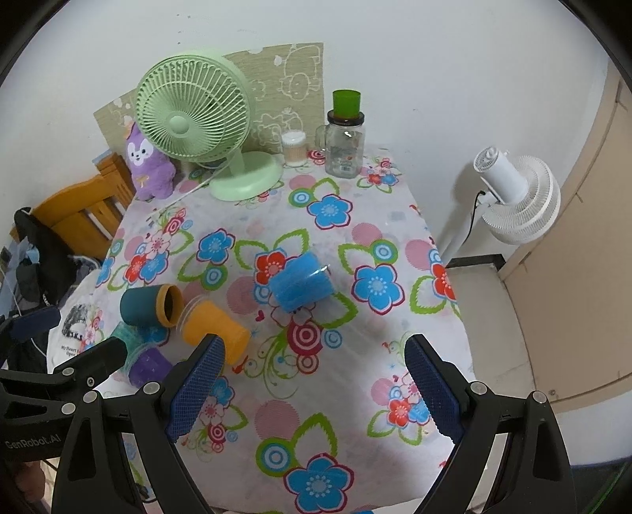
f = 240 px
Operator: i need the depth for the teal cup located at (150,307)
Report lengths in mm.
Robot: 297 mm.
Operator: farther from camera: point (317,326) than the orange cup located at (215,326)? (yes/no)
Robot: Yes.
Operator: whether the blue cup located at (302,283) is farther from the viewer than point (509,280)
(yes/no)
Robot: No.
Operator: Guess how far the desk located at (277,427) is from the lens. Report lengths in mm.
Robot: 260 mm.
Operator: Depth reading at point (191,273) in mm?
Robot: 388 mm.
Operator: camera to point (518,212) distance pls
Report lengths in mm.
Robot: 464 mm.
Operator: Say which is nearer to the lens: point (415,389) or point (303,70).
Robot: Point (415,389).
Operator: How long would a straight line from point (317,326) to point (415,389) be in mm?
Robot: 163 mm.
